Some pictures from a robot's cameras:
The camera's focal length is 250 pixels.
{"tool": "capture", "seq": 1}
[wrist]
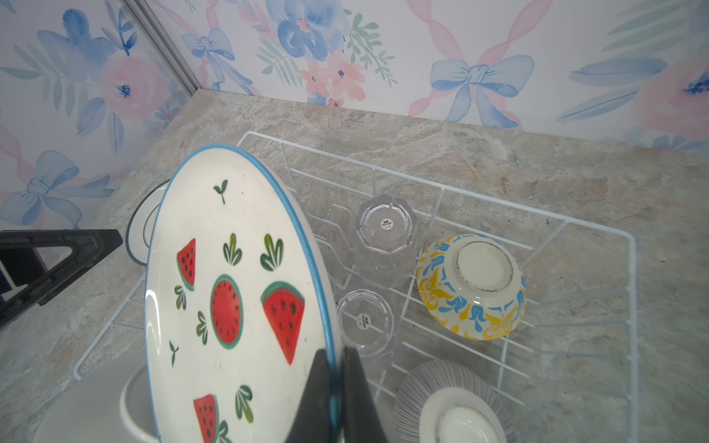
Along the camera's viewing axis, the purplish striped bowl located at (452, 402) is 21.8 centimetres out.
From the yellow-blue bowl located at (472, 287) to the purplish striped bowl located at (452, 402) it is 10.0 centimetres.
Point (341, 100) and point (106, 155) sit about 54.2 centimetres from each other.
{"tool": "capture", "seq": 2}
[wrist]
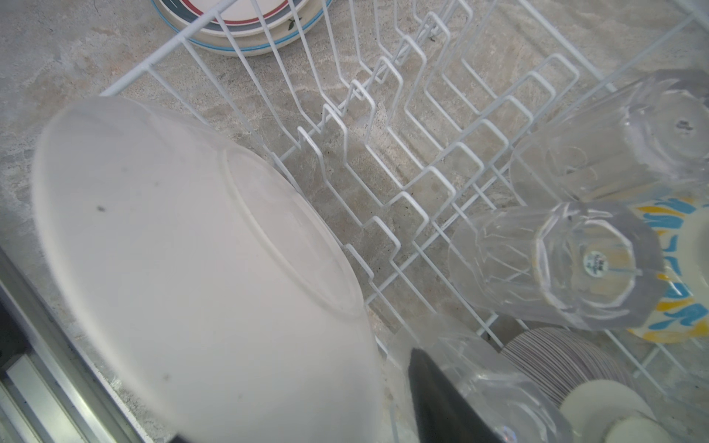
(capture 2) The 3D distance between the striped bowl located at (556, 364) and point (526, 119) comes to 22.1 centimetres.
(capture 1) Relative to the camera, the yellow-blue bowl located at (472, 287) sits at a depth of 25.3 centimetres.
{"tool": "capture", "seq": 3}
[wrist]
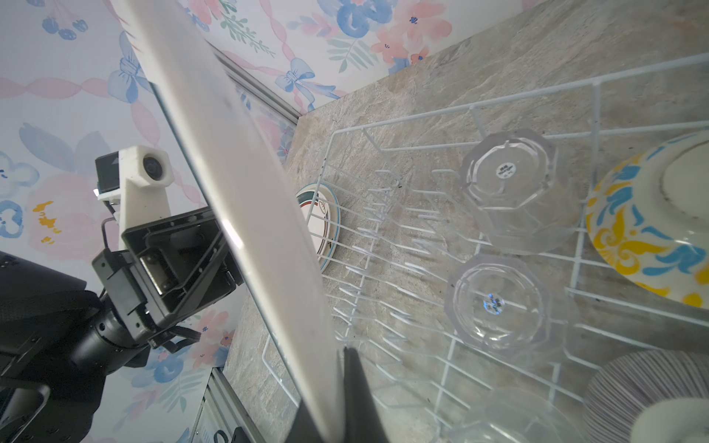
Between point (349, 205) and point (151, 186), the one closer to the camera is point (151, 186).
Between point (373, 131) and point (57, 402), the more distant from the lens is point (373, 131).
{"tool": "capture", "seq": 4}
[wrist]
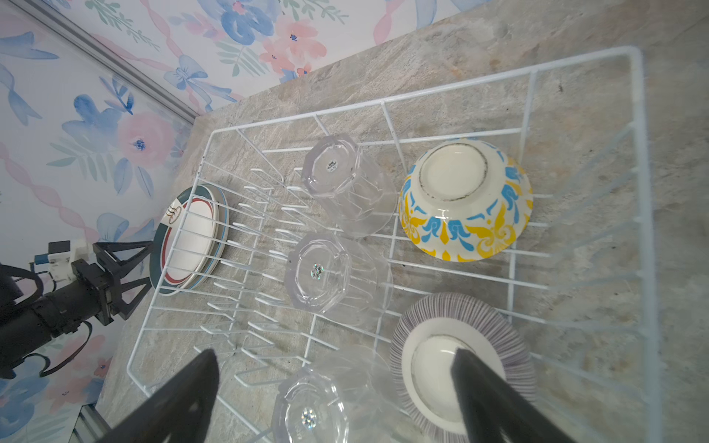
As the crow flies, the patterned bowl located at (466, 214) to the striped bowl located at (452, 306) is 7.1 centimetres.
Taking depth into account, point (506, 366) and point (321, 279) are 14.2 centimetres apart.
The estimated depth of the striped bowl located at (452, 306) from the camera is 19.9 centimetres.
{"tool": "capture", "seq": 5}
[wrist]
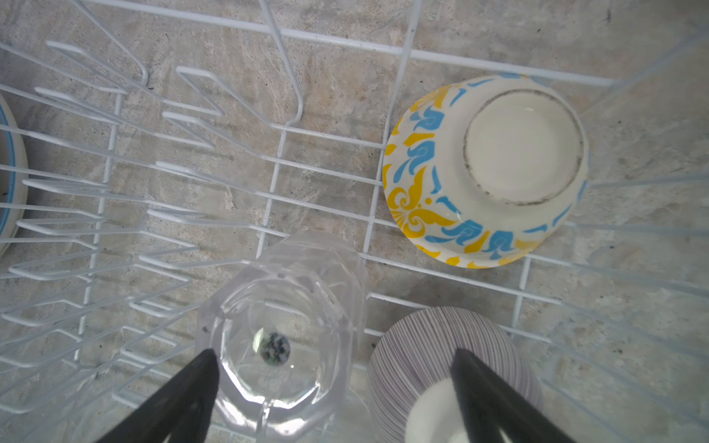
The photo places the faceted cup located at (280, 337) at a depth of 10.1 centimetres.
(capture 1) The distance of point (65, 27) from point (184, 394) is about 66.7 centimetres.
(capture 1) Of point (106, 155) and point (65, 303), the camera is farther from point (106, 155).
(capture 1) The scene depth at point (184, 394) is 17.2 centimetres.
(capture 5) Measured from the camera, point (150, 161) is 23.1 centimetres away.
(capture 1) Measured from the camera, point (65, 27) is 46.2 centimetres away.
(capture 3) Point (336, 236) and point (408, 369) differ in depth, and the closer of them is point (408, 369).
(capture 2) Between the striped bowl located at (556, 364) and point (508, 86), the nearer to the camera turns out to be the striped bowl located at (556, 364).
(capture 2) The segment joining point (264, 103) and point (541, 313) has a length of 28.7 centimetres.
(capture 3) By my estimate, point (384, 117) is 48.5 centimetres from the camera.
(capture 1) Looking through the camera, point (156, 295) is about 20.0 centimetres away.
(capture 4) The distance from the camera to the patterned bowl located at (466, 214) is 20.3 centimetres.
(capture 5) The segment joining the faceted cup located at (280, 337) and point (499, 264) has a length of 14.7 centimetres.
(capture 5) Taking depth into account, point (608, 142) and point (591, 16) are 8.9 centimetres apart.
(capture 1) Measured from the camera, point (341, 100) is 53.9 centimetres away.
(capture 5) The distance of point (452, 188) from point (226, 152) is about 18.8 centimetres.
